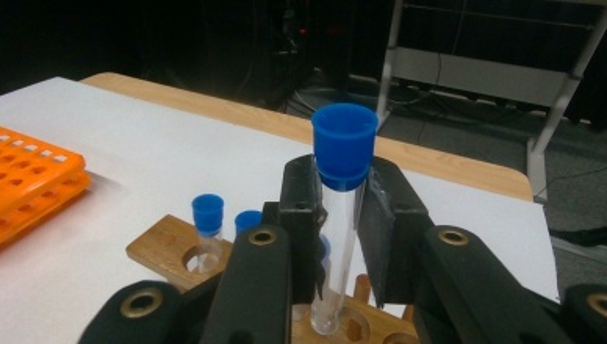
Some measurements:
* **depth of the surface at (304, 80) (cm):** 218.5
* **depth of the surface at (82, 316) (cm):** 25.8
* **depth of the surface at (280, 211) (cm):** 7.5
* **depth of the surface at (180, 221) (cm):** 22.3
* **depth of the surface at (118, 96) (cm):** 56.8
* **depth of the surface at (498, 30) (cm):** 161.0
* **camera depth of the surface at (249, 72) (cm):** 161.2
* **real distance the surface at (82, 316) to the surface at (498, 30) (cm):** 191.6
